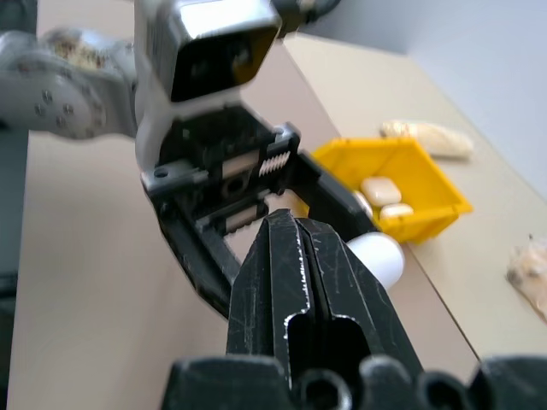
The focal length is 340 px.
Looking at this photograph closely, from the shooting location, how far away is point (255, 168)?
167mm

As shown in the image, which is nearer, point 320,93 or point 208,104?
point 208,104

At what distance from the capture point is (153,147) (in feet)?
0.551

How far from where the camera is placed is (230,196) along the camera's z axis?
0.552ft

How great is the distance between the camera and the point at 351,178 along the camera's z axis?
0.419 metres

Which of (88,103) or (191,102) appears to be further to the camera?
(88,103)

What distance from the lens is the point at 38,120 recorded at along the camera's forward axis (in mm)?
203

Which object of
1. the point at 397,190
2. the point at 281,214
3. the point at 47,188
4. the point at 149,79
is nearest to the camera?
the point at 281,214

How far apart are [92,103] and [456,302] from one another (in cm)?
39.2

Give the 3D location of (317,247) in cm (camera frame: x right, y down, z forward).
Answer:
(1.0, 0.9, 7.2)

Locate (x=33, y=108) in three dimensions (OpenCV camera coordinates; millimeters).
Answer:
(-138, -56, 197)

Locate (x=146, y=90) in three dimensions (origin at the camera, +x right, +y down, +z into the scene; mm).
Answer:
(-57, -53, 157)

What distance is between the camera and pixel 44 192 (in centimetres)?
29.1

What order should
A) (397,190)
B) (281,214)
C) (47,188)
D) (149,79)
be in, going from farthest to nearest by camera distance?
1. (397,190)
2. (47,188)
3. (149,79)
4. (281,214)

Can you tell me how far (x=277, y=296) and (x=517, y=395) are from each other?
36 millimetres

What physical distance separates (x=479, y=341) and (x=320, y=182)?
0.303 m

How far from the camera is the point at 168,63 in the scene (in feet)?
0.394

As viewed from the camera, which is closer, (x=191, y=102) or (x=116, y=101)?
(x=191, y=102)

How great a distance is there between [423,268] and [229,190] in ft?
1.003

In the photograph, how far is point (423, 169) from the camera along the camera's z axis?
410mm

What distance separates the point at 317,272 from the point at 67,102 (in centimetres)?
19.3

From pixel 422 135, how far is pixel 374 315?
1.753 feet

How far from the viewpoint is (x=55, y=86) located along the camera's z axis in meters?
0.189
